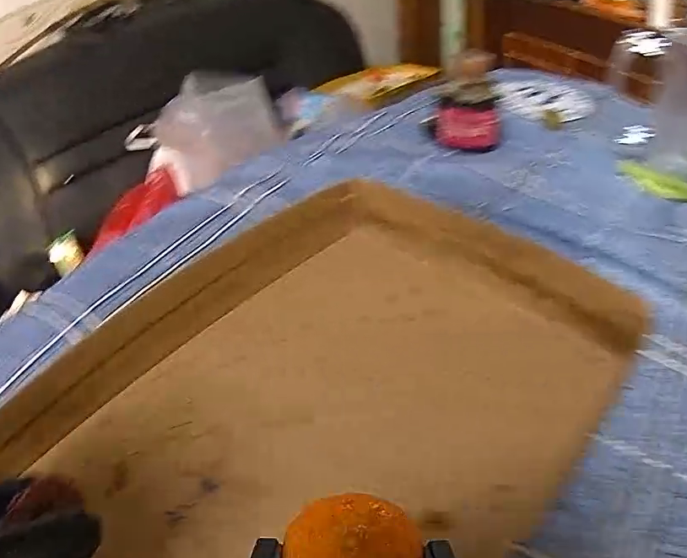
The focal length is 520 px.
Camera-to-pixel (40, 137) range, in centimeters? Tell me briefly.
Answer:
Pixel (40, 137) sits 91.1 cm from the camera.
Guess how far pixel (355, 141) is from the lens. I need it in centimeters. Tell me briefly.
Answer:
Pixel (355, 141) has a depth from the camera of 45.0 cm.
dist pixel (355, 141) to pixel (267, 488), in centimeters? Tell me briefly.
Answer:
The straight-line distance between pixel (355, 141) and pixel (267, 488) is 33.1 cm.
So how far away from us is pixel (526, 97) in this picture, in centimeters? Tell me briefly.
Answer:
In camera coordinates, pixel (526, 97) has a depth of 54.5 cm.
